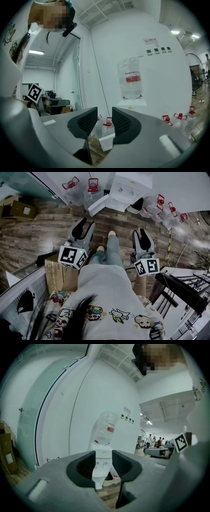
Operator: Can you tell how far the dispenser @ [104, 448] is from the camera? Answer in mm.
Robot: 570 mm.
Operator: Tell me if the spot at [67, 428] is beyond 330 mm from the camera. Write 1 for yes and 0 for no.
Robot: 1
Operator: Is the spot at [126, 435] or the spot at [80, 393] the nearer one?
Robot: The spot at [80, 393].
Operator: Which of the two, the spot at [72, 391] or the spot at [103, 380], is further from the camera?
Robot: The spot at [103, 380].
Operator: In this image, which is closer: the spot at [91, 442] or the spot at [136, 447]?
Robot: The spot at [91, 442].
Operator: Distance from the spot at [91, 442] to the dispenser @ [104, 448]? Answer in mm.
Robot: 284 mm.
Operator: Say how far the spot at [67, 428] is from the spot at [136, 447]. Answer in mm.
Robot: 5948 mm.
